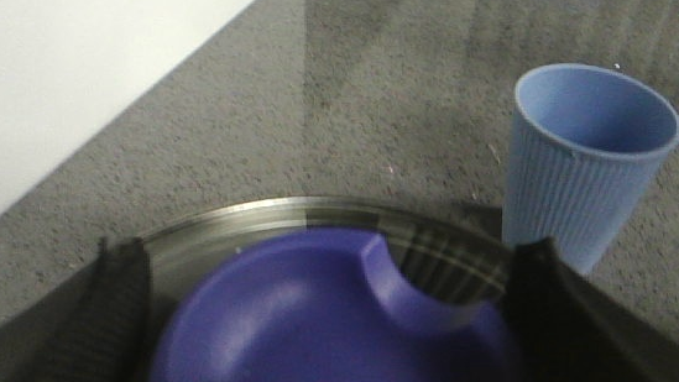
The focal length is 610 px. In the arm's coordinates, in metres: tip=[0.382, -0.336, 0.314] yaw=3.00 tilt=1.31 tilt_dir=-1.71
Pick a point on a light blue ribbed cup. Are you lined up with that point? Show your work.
Light blue ribbed cup: at (594, 135)
Going straight down, the gripper lands at: (330, 283)
Offset right in the picture ~ 0.160 m
Offset up in the picture ~ 0.208 m
Picture right, in the arm's axes = (cos(yaw), sin(yaw)) = (cos(3.00), sin(3.00)) = (-0.990, 0.141)
Picture up, in the arm's axes = (-sin(yaw), cos(yaw)) = (-0.141, -0.990)
Move = offset right * picture right + offset up * picture up = 0.160 * (-0.990, 0.141) + 0.208 * (-0.141, -0.990) = (-0.188, -0.183) m
New position = tip + move = (0.382, -0.336) + (-0.188, -0.183) = (0.194, -0.519) m
Length of the move = sqrt((-0.188)**2 + (-0.183)**2) = 0.262 m
Lined up (within 0.02 m)? 0.262 >= 0.02, so no
